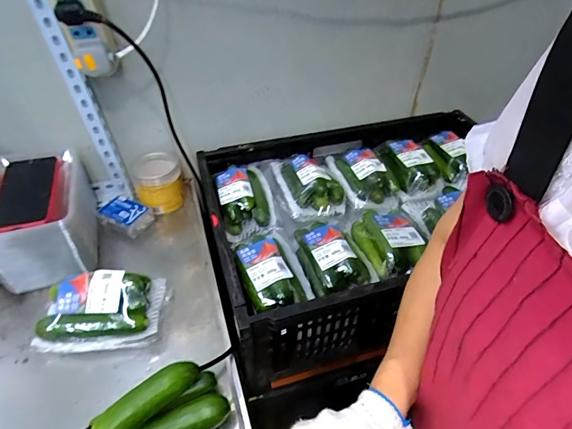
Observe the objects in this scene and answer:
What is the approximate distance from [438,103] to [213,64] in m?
0.49

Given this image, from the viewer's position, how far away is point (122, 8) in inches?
22.13

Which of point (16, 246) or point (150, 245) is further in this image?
point (150, 245)

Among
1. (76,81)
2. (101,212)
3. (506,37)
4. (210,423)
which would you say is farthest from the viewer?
(506,37)

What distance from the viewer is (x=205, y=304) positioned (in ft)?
1.97

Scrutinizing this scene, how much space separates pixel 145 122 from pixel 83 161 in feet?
0.44

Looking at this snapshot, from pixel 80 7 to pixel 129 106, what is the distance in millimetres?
186

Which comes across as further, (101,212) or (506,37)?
(506,37)

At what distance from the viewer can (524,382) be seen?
206 millimetres

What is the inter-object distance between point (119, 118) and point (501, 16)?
756mm

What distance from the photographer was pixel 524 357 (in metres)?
0.21

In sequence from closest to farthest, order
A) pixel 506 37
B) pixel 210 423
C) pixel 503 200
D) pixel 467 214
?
pixel 503 200
pixel 467 214
pixel 210 423
pixel 506 37

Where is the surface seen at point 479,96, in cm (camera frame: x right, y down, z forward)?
(42.9, -26.2, 86.9)

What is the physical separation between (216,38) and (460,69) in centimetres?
51.1

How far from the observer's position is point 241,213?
68.3 centimetres

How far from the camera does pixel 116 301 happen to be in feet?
1.72

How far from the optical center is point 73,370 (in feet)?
1.74

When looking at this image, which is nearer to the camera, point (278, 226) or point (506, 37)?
point (278, 226)

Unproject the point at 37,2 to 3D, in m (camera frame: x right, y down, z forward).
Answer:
(-0.349, -0.297, 0.549)

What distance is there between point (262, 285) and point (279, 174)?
274mm

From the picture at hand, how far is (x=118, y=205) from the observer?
700 mm

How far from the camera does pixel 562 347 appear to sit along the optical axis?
0.19 meters

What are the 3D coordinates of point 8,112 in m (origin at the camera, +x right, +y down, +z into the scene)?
(-0.487, -0.180, 0.689)
